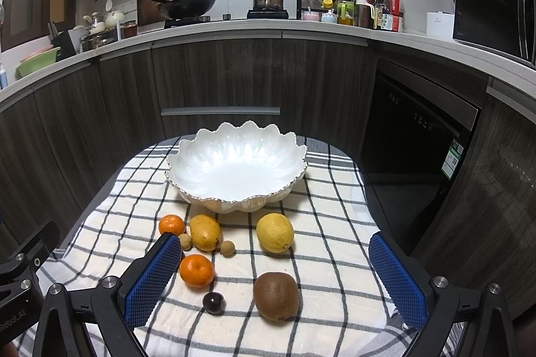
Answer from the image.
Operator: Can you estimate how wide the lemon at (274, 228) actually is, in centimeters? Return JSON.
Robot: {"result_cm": 5.2}
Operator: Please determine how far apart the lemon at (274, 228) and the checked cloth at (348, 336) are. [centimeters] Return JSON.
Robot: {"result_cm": 18.2}
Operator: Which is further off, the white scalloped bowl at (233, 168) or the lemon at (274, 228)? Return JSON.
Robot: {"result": "white scalloped bowl"}
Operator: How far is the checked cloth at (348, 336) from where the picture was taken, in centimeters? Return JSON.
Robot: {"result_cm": 21.3}
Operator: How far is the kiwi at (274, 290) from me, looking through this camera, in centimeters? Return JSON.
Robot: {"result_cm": 23.1}
